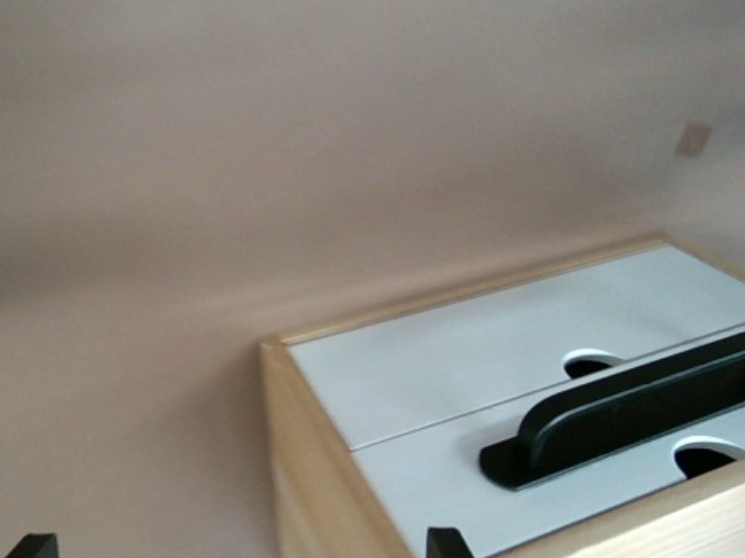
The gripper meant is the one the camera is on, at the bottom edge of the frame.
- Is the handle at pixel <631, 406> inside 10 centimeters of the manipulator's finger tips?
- no
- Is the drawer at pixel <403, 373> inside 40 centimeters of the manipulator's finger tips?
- yes
